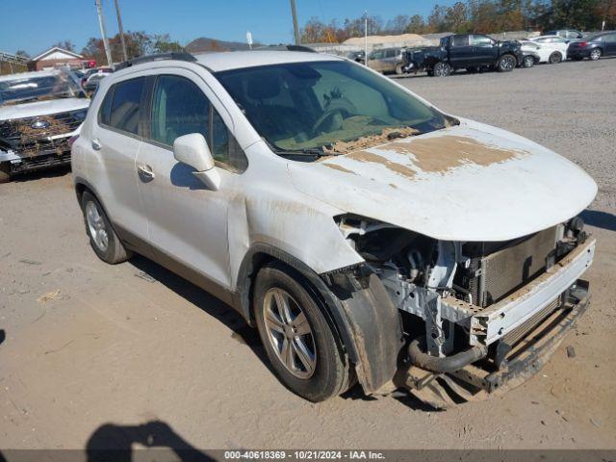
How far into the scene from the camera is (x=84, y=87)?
12688 millimetres

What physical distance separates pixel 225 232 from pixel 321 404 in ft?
3.94

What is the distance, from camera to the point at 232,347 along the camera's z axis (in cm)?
376

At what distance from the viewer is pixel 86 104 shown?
34.0 ft

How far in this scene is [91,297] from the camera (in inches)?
186

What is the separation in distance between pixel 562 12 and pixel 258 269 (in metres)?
68.1

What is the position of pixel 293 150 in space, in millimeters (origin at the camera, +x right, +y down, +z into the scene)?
(-88, -475, 3068)

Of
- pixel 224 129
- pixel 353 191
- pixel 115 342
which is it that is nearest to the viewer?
pixel 353 191

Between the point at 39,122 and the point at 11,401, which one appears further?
the point at 39,122

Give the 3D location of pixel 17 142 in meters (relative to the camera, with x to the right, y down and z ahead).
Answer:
(-5.21, -1.58, 9.31)

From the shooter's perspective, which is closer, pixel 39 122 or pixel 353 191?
pixel 353 191

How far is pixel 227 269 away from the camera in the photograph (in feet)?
11.0

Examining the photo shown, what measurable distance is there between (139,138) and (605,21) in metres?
64.8

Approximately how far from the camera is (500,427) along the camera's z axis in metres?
2.82

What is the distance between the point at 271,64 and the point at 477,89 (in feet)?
53.8

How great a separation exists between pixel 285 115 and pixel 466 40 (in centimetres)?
2544

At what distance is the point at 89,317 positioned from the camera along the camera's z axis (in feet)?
14.3

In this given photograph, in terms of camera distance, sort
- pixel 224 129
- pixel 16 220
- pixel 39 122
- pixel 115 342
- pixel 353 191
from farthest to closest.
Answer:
pixel 39 122 → pixel 16 220 → pixel 115 342 → pixel 224 129 → pixel 353 191

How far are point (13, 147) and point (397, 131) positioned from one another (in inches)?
327

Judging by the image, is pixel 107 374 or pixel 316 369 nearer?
pixel 316 369

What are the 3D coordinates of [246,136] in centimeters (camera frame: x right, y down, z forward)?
(-36, -57, 310)

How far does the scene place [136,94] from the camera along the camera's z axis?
13.9 ft

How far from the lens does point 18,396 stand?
342cm
